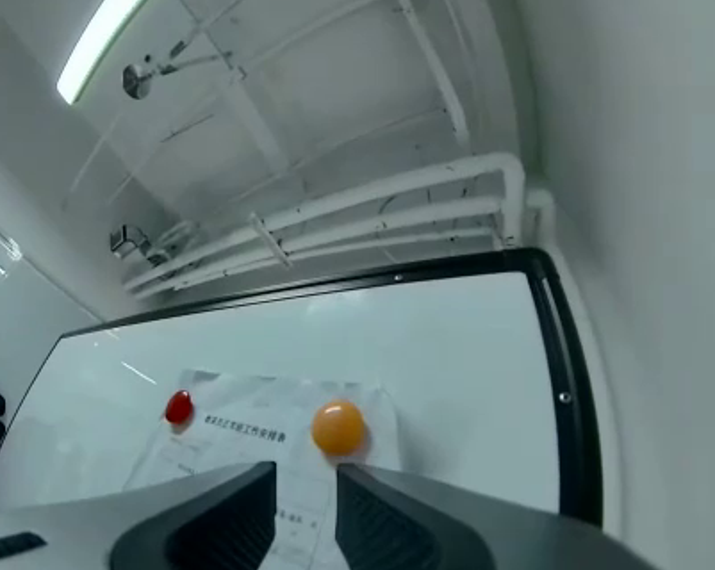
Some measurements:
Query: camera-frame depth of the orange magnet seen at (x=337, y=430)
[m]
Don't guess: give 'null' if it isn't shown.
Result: 0.12 m
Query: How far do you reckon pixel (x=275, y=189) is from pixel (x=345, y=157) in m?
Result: 0.64 m
